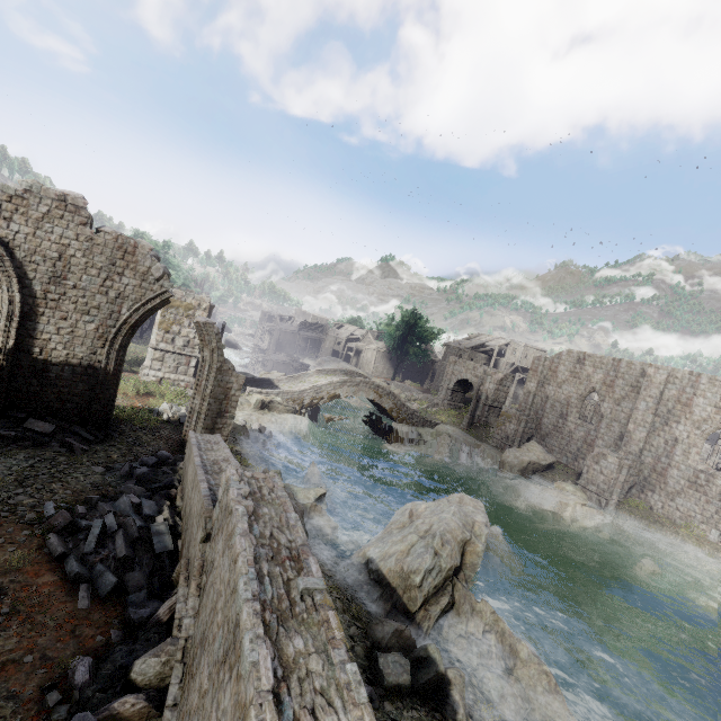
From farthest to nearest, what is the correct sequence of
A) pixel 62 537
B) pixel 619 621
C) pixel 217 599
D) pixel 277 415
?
pixel 277 415
pixel 619 621
pixel 62 537
pixel 217 599

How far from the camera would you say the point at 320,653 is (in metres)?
2.98

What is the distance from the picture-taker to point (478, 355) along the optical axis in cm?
5234

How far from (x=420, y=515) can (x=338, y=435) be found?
17.0m

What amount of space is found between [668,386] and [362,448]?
884 inches

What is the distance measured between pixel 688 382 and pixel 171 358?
34.3 metres

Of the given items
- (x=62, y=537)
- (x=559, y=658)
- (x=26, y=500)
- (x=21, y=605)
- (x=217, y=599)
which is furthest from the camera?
(x=559, y=658)

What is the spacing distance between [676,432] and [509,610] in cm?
1945

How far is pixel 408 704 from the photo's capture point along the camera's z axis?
688cm

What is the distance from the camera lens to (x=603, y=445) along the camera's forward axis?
2825 cm

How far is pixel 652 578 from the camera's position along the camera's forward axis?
1819 cm

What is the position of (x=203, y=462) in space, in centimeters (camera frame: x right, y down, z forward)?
(-372, 241, 853)

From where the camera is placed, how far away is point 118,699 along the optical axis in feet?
14.4

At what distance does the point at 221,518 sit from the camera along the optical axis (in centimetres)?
509

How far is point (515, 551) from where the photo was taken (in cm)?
1647

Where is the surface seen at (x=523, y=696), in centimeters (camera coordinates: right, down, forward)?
(383, 792, 849)

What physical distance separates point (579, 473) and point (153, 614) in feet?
104

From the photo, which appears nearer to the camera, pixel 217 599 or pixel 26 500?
pixel 217 599

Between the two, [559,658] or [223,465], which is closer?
[223,465]

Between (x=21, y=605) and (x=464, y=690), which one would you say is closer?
(x=21, y=605)

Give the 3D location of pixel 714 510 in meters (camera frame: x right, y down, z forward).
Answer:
(21.55, 9.15, 21.92)

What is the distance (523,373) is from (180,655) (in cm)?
5314

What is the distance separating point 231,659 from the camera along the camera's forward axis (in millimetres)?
3047
